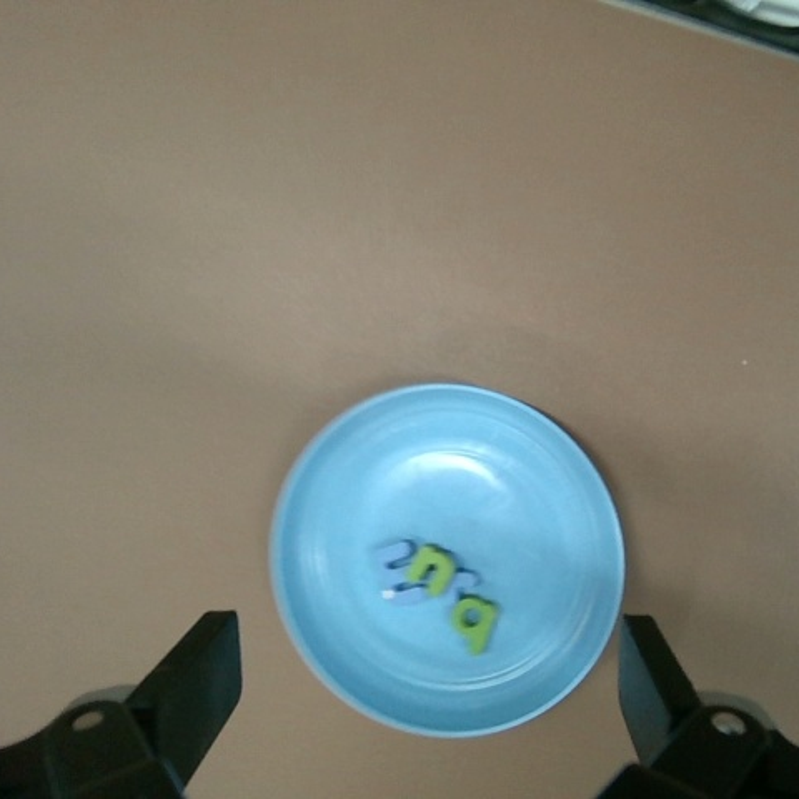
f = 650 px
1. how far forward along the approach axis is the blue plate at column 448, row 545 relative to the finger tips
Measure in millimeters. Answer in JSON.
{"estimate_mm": 213}
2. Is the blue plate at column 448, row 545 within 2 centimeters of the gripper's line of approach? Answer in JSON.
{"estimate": false}
